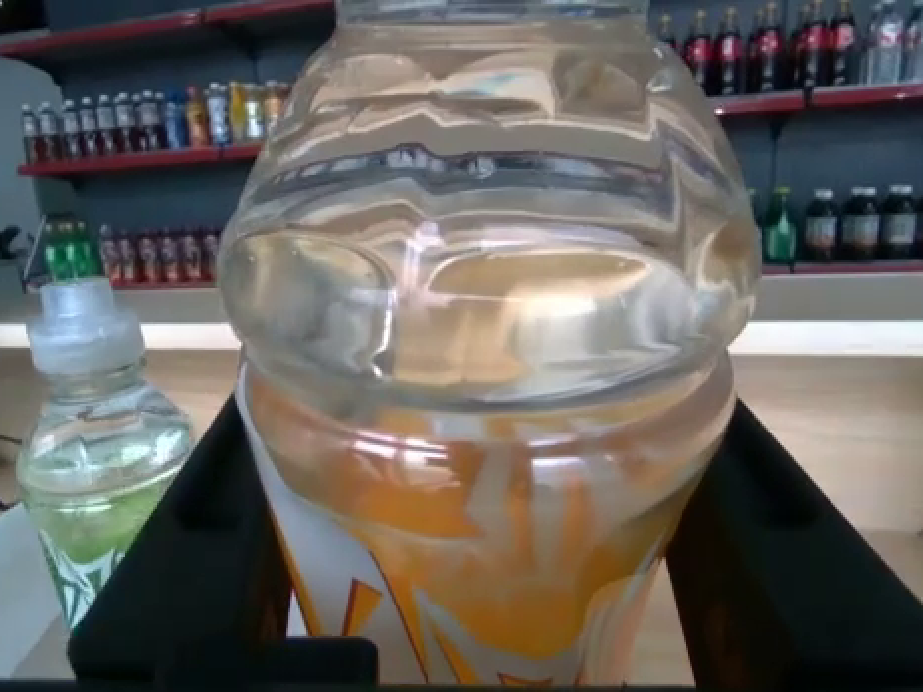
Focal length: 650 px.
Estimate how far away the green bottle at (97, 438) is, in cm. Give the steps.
Real size ≈ 6.5 cm
Edges: (16, 467), (181, 409)
Apparent size = √((181 − 16)² + (467 − 409)²) = 175 px
Distance = focal length × real size ÷ apparent size = 650 × 6.5 ÷ 175 = 24.1 cm
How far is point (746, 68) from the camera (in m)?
1.56
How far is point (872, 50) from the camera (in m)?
1.55
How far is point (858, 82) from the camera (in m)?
1.58
